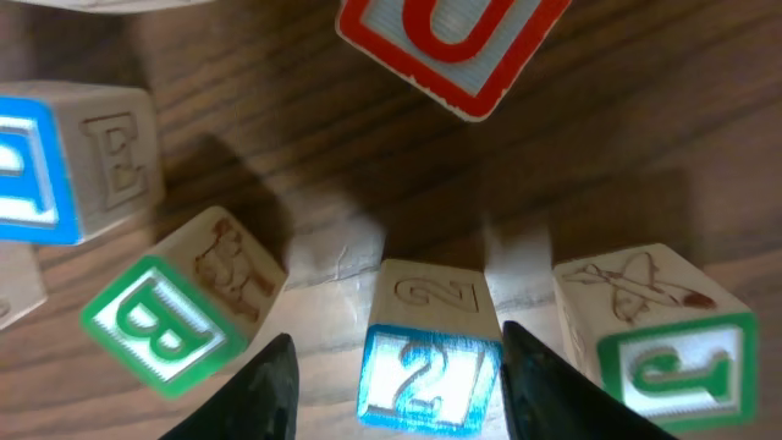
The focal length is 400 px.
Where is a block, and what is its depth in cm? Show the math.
Pixel: (433, 346)
Endpoints: (365, 339), (499, 360)
Size in pixels = √((499 - 365)² + (360 - 339)²) = 136 px
Real size ≈ 2.9 cm
Distance = focal length · real size / size in pixels = 400 · 2.9 / 136 = 8.5 cm
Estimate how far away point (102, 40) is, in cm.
9.7
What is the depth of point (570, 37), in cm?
8.9
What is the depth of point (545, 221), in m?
0.10
